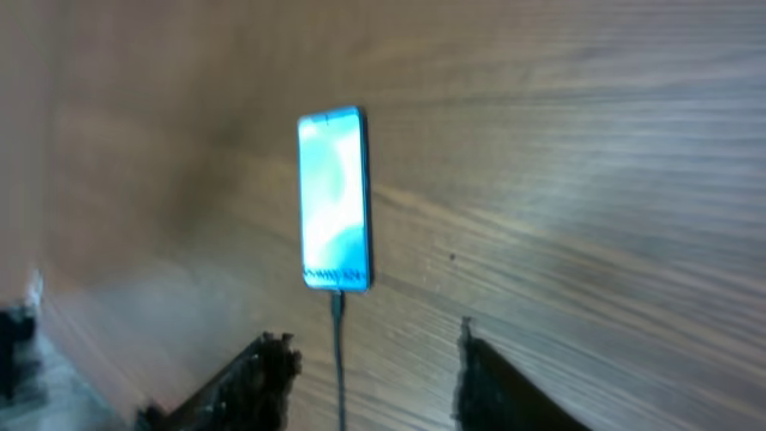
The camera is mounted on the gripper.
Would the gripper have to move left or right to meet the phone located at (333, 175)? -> My answer: left.
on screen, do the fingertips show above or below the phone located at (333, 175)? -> In the photo, the fingertips are below the phone located at (333, 175).
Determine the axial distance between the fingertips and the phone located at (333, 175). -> Approx. 10.5 in.
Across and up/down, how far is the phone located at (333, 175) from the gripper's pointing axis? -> It's 1.7 in to the left and 1.8 in down in the gripper's frame.
